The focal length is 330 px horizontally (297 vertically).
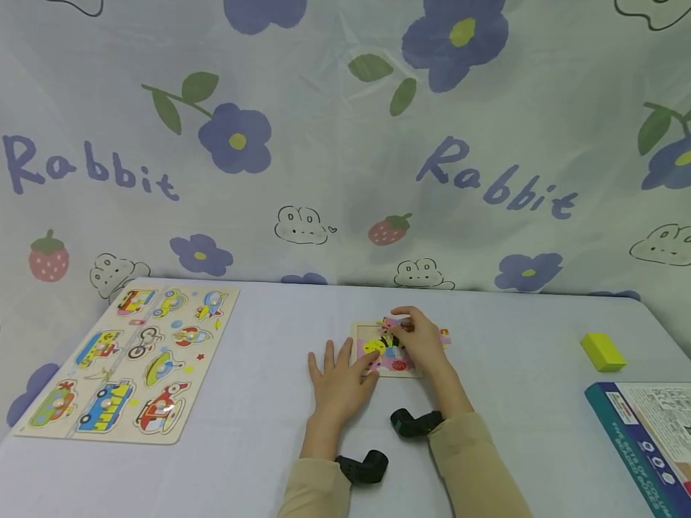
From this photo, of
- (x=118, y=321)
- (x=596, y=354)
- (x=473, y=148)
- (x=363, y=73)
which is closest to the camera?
(x=363, y=73)

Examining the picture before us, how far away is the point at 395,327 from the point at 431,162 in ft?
0.940

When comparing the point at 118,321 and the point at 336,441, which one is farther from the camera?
the point at 118,321

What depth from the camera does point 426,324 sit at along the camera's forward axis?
0.494 meters

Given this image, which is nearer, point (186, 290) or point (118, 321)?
point (118, 321)

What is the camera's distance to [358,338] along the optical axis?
0.560 meters

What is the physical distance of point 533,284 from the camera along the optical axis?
631 mm

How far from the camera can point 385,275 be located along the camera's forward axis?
0.662 m

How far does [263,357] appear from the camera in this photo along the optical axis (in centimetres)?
53.3

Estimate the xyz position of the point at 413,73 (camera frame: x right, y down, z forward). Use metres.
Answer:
(0.077, -0.232, 0.376)

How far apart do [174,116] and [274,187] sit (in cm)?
16.3

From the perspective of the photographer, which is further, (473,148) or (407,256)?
(407,256)

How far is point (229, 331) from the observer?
571 millimetres

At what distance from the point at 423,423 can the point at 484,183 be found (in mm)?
378

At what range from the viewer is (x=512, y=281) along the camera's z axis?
0.631 metres

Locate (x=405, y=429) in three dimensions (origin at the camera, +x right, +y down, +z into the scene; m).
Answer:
(0.078, 0.248, 0.436)

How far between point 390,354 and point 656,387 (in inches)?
14.59

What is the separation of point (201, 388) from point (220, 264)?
251 mm

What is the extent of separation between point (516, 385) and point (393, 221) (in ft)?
1.097

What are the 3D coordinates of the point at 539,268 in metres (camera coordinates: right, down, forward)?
(0.344, 0.019, 0.591)

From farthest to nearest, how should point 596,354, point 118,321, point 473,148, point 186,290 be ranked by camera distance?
1. point 186,290
2. point 118,321
3. point 596,354
4. point 473,148

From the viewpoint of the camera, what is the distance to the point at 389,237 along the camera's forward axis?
0.581 meters

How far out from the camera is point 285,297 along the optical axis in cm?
64.3
